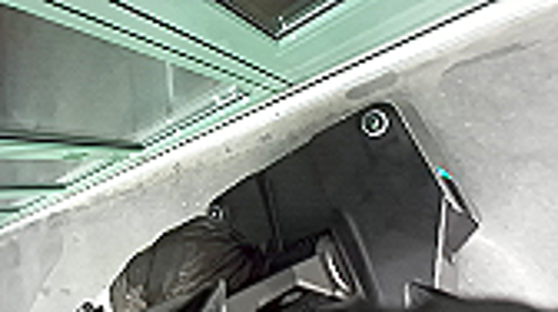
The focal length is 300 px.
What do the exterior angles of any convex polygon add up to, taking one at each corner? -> They always add up to 360 degrees.
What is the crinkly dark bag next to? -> The crinkly dark bag is next to a black object with round fittings at its corners.
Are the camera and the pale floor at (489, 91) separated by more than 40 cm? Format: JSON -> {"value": true}
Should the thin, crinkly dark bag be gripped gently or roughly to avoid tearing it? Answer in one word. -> Gently
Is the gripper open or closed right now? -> I can't tell for sure, because the gripper's jaws aren't clearly visible in this view.
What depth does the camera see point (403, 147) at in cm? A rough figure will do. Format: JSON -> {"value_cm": 60}
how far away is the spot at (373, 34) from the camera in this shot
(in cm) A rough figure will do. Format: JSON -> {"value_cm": 83}
